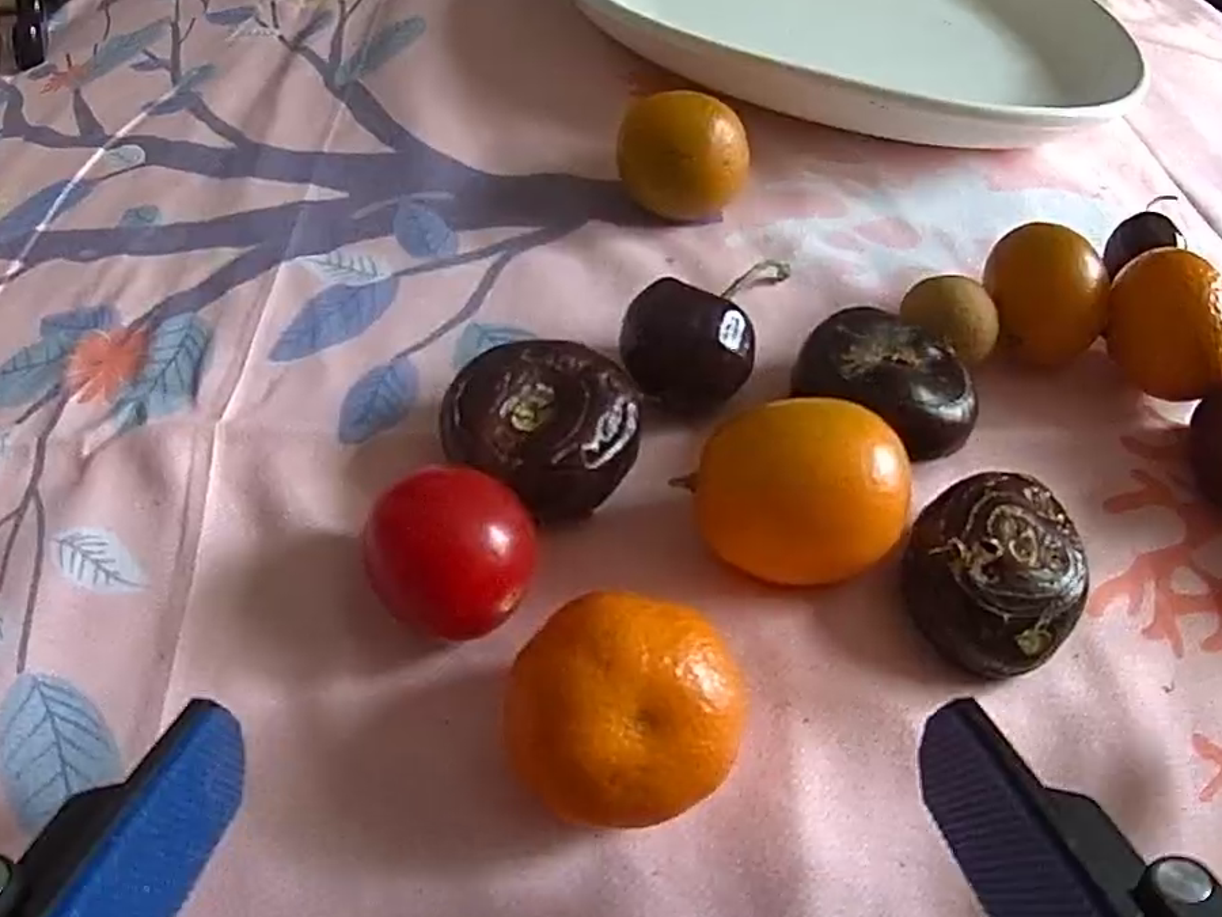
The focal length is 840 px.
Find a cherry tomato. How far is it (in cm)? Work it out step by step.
Pixel: (446, 544)
Edges: (371, 511), (526, 589)
Size in the image = sqrt((526 - 371)^2 + (589 - 511)^2) = 174 px
True size: about 3.0 cm
Distance = focal length * true size / size in the image = 840 * 3.0 / 174 = 14.5 cm
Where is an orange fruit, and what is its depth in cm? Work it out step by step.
Pixel: (627, 692)
Edges: (505, 689), (740, 736)
Size in the image = sqrt((740 - 505)^2 + (736 - 689)^2) = 240 px
True size: about 3.6 cm
Distance = focal length * true size / size in the image = 840 * 3.6 / 240 = 12.6 cm
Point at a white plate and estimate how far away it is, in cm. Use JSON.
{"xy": [831, 4], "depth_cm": 31.6}
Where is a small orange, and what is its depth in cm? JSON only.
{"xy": [1171, 317], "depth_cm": 16.4}
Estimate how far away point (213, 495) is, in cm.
16.8
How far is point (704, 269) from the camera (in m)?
0.213
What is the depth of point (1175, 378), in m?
0.169
